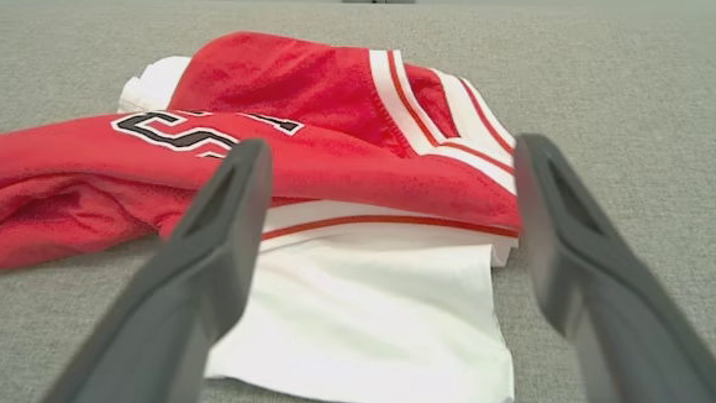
Compute the depth difference, pixel (652, 231) minus pixel (528, 181). Use millimeters. No need to be exact.

Just about 203 mm.

Compute the depth difference, pixel (204, 68) minus pixel (494, 219). Use millimeters. No need to be exact.

Just about 53 mm.

Compute the depth difference, pixel (638, 0) minus pixel (380, 287). Use millimeters. No need to be exact.

Just about 556 mm.

